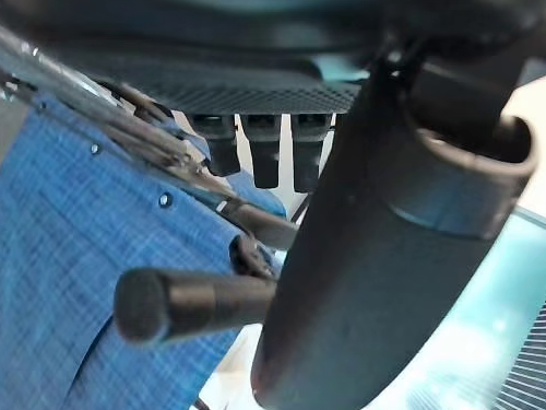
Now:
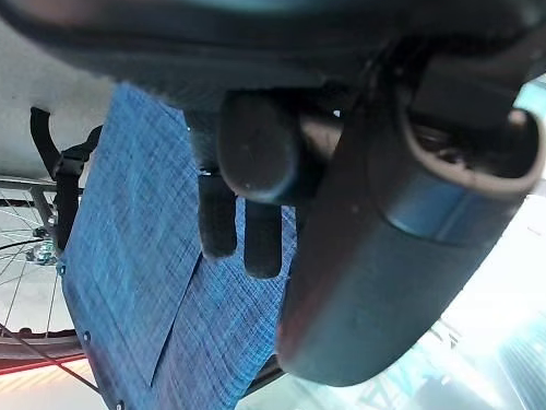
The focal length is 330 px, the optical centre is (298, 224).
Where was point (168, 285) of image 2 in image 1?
[44, 394]
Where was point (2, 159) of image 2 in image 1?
out of view
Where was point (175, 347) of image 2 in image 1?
out of view
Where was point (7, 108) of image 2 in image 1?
out of view
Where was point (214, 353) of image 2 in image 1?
out of view
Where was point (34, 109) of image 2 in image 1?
out of view
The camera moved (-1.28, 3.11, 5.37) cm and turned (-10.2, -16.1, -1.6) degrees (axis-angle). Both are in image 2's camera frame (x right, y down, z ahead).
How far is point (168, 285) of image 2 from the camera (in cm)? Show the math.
In image 1: (44, 394)
Lens distortion: small
With the camera's turn undone = (44, 394) rotated by (10.2, 16.1, 1.6) degrees = (176, 302)
Shift in y = 302 − 285 = 17 px
Pixels from centre = 302 − 224 = 78 px
Depth = (focal length × move down − pixels from centre × move ahead) ÷ shift = (330 × 3.11 − 78 × 5.37) ÷ 17 = (1026.3 − 418.86) ÷ 17 = 607.44 ÷ 17 = 35.7 cm
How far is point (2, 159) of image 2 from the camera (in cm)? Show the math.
In image 1: out of view, so can't triangulate
Depth ≈ 67.0 cm
